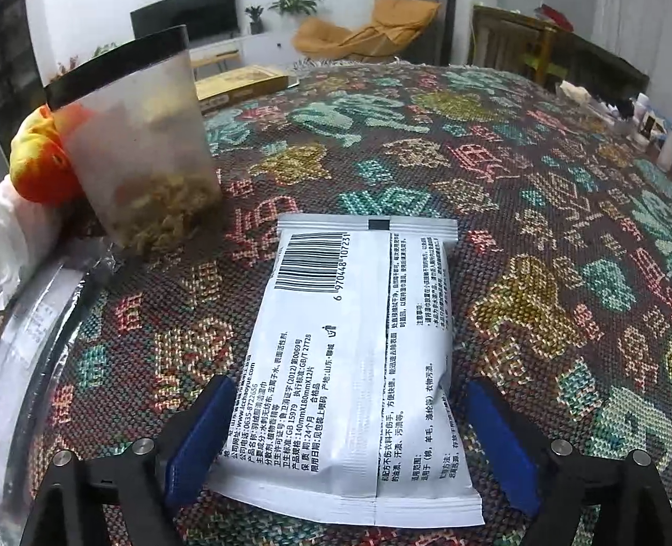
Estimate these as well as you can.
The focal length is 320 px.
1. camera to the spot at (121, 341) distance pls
5 inches
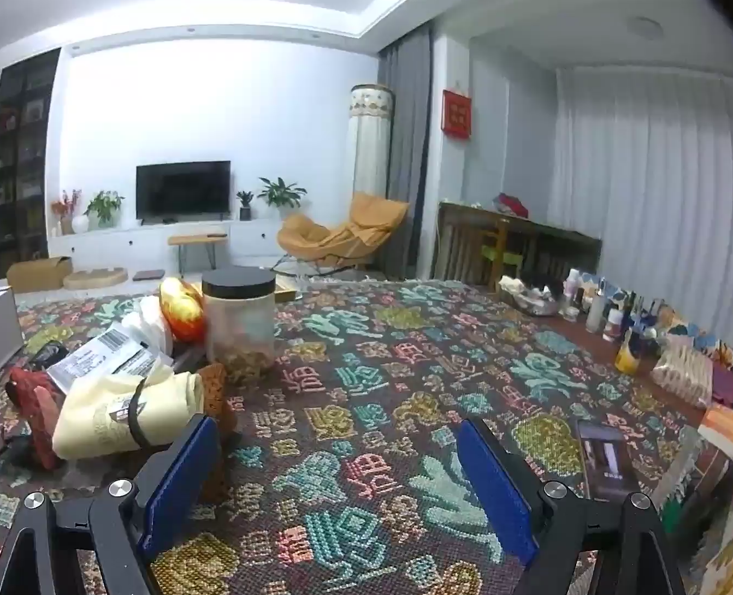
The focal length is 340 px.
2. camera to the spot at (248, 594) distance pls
5 inches
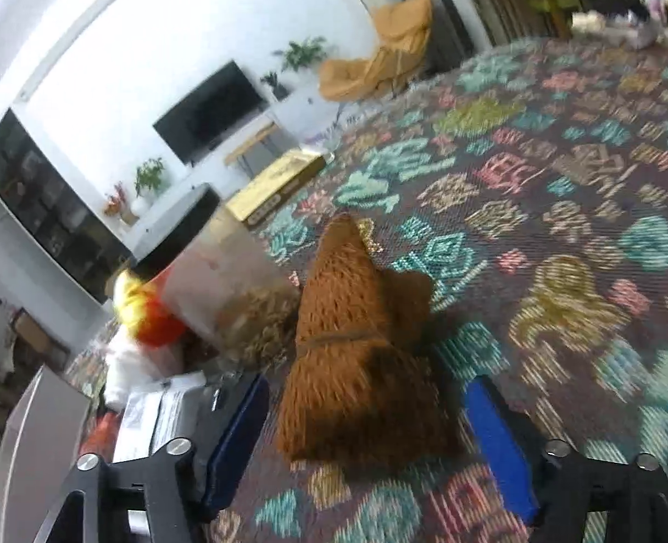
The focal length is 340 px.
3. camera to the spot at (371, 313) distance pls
6 inches
